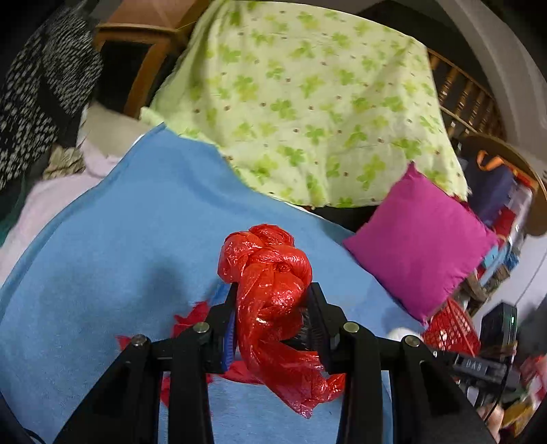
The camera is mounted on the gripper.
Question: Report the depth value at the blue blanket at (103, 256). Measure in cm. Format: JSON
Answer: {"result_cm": 21.3}

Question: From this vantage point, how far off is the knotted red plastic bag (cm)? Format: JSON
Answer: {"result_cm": 12.1}

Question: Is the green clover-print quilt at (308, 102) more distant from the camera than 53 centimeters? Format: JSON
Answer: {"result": true}

